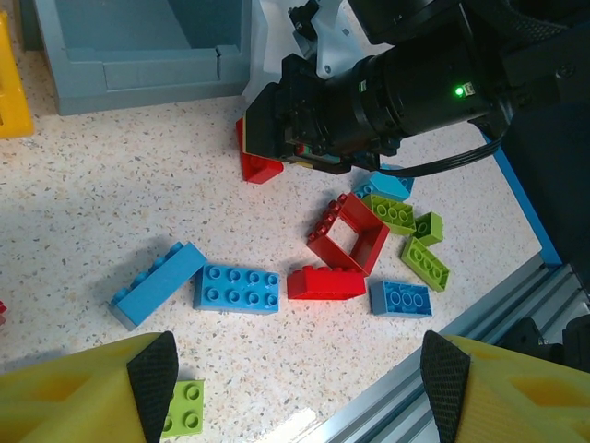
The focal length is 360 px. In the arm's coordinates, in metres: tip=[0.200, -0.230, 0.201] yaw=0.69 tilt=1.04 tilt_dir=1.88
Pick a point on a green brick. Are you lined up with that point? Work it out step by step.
Green brick: pixel (184, 407)
Where the gripper would land if it went straight down: (149, 376)
Gap right in the image ≈ 0.021 m
Gap up in the image ≈ -0.019 m
Image right, in the arm's axes = (cos(yaw), sin(yaw)) = (cos(0.69), sin(0.69)) = (0.771, 0.637)
Image up, in the arm's axes = (-sin(yaw), cos(yaw)) = (-0.637, 0.771)
Move = gap right · image right + gap up · image up = 0.021 · (0.771, 0.637) + (-0.019) · (-0.637, 0.771) = (0.028, -0.001) m
Goal = tip + move = (0.200, -0.230) + (0.028, -0.001) = (0.228, -0.231) m
Length of the move = √(0.028² + (-0.001)²) = 0.028 m
Lined up (within 0.02 m)? 0.028 ≥ 0.02, so no
